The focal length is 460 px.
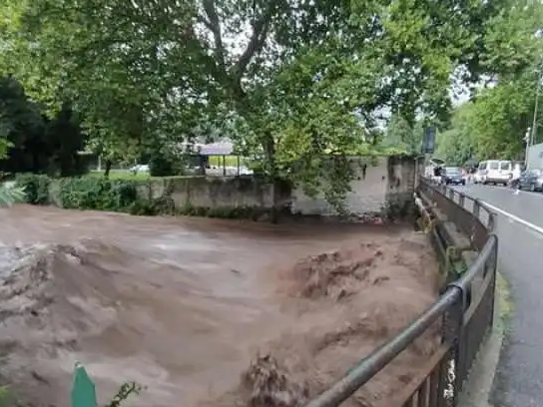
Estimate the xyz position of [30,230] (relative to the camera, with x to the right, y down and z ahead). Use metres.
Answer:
(-7.28, 0.87, 14.55)

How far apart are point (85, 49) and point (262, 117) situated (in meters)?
4.23

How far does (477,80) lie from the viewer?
12.8 meters

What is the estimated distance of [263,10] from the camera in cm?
1207

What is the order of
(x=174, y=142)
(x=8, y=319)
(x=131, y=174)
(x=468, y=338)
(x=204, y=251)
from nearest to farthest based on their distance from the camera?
1. (x=468, y=338)
2. (x=8, y=319)
3. (x=204, y=251)
4. (x=174, y=142)
5. (x=131, y=174)

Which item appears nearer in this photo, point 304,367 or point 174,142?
point 304,367

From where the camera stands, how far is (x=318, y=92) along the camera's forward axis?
10652 millimetres

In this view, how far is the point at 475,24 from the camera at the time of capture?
11.3m

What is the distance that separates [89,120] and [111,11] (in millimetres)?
4452

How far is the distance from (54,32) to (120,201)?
872cm

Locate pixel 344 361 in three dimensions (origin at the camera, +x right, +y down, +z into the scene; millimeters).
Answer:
(832, 1794, 5088)

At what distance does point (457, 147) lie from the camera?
66361 mm

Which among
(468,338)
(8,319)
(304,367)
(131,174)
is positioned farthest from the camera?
(131,174)

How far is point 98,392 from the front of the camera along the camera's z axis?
5105mm

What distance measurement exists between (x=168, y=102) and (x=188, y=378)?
893 centimetres

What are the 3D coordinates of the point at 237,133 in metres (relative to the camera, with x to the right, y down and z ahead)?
(-0.90, -1.87, 12.68)

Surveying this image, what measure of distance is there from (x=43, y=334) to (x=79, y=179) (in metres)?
13.8

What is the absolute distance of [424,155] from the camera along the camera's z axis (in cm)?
1741

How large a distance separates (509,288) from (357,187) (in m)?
9.15

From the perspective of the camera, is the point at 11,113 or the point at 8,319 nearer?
the point at 8,319

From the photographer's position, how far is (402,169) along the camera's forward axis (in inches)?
615

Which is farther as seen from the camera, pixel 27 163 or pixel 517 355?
pixel 27 163

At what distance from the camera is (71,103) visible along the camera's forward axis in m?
14.0
